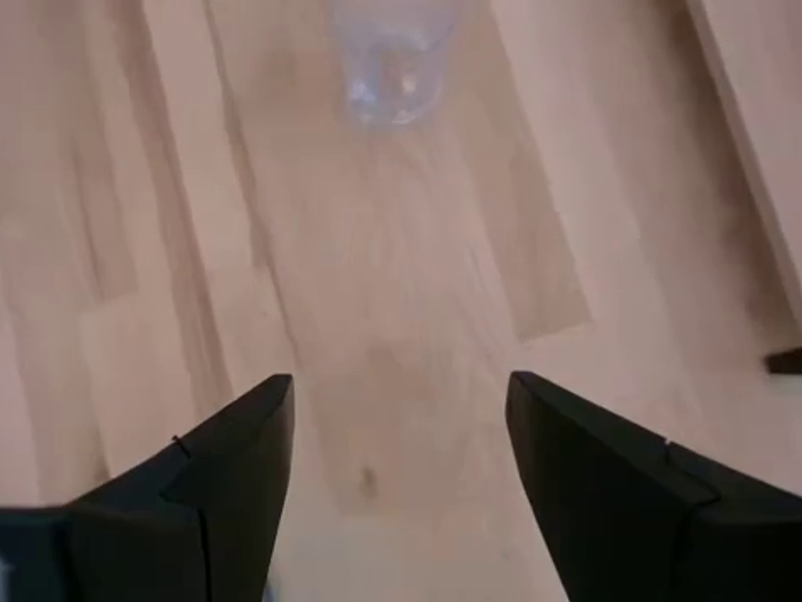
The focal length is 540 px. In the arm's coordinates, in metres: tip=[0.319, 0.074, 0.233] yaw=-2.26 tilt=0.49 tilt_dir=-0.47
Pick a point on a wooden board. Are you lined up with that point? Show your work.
Wooden board: at (794, 46)
Going straight down, the gripper lands at: (405, 374)
Error right in the picture ≈ 0.220 m
Error up in the picture ≈ 0.186 m
Picture right, in the arm's axes = (cos(yaw), sin(yaw)) = (cos(-2.26), sin(-2.26)) = (-0.636, -0.772)
Picture up, in the arm's axes = (-sin(yaw), cos(yaw)) = (0.772, -0.636)
Move = error right × picture right + error up × picture up = 0.220 × (-0.636, -0.772) + 0.186 × (0.772, -0.636) = (0.004, -0.288) m
Target = tip + move = (0.319, 0.074) + (0.004, -0.288) = (0.323, -0.214) m
Length of the move = √(0.004² + (-0.288)²) = 0.288 m
Lined up (within 0.02 m)? 0.288 ≥ 0.02, so no
